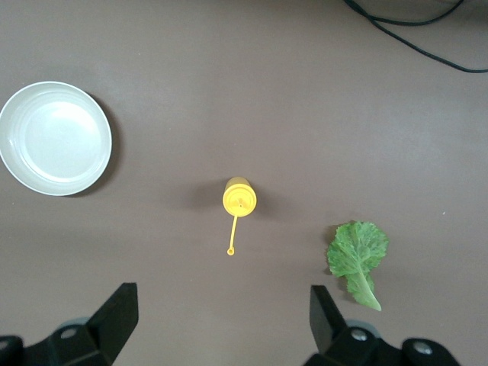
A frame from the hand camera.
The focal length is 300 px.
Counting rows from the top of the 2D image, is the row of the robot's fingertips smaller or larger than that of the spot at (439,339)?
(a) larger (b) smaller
(b)
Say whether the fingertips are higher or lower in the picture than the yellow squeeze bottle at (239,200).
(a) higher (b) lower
(b)
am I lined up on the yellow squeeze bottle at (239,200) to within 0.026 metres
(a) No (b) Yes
(b)
